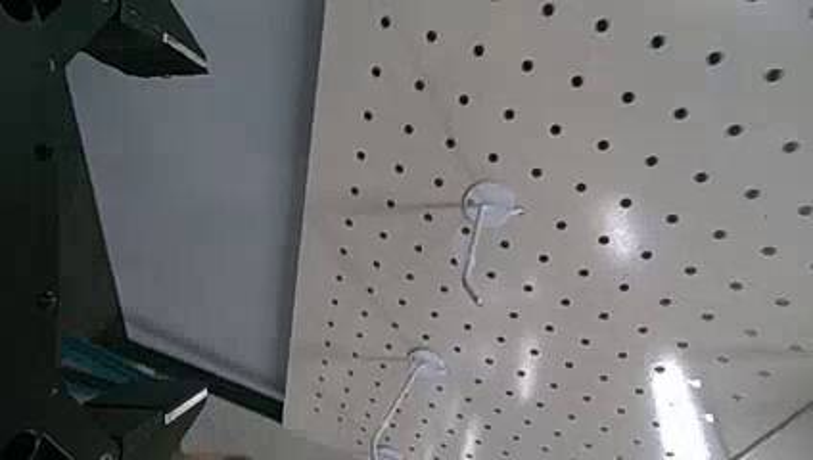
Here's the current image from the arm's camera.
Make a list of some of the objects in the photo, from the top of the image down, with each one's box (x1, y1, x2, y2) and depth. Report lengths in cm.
white pegboard: [286, 0, 813, 460]; 26.5 cm
white pegboard hook: [462, 180, 525, 307]; 28.1 cm
white pegboard hook: [370, 347, 449, 460]; 37.7 cm

